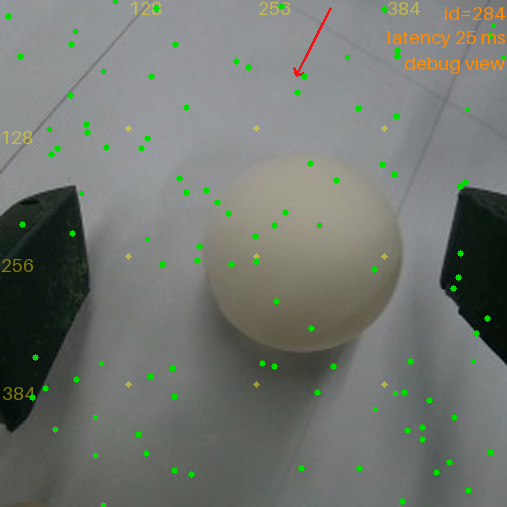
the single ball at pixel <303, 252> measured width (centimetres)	3.7
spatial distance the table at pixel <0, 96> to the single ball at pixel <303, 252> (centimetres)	8.9
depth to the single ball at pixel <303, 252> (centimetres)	7.7
